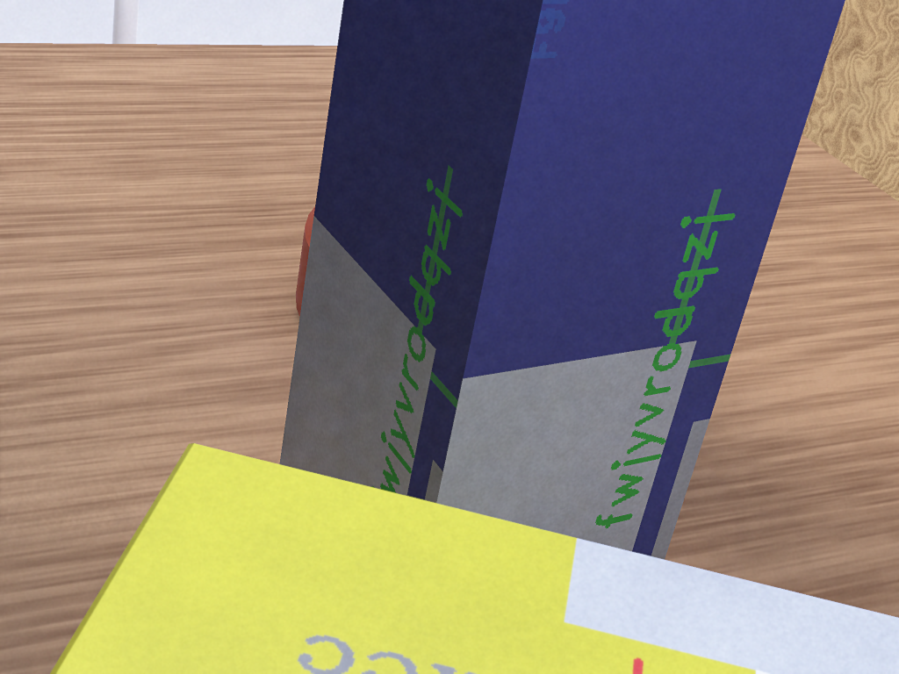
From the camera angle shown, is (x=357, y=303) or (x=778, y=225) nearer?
(x=357, y=303)

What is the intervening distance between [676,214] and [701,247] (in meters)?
0.012

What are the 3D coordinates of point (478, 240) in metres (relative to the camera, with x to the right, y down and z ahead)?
(0.005, -0.017, 0.253)

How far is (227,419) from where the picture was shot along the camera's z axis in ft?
1.415

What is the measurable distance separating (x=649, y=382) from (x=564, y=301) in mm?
36

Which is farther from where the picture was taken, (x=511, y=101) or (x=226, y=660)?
(x=511, y=101)

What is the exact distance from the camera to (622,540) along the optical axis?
317 mm

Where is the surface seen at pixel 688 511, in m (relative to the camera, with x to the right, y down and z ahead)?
(0.073, 0.053, 0.432)

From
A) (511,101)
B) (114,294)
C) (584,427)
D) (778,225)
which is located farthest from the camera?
(778,225)

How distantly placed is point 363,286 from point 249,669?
172 millimetres

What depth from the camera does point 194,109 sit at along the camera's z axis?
627mm

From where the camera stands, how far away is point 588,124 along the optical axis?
246mm

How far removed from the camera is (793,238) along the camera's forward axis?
62.0 centimetres

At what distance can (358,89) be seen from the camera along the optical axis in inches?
11.23

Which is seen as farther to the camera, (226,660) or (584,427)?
(584,427)

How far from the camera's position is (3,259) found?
48.9cm

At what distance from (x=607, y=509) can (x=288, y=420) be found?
0.264 ft

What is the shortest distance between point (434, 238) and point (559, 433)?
0.164 feet

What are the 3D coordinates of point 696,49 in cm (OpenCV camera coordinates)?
(4.4, -5.1, 24.9)

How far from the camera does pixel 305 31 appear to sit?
3.327m

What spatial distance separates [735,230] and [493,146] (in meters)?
0.061

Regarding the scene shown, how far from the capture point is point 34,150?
56.5 cm

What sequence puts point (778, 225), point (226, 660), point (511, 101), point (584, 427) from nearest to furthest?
point (226, 660), point (511, 101), point (584, 427), point (778, 225)
